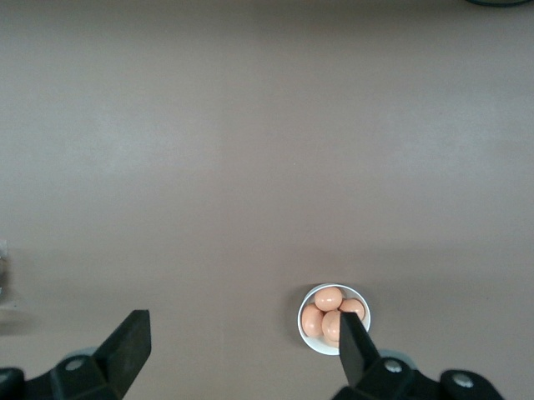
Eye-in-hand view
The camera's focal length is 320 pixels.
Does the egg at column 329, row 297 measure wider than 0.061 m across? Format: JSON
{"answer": false}
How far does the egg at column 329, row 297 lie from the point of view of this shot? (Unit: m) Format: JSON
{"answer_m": 0.519}
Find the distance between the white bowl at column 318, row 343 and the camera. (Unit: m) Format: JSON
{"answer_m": 0.529}
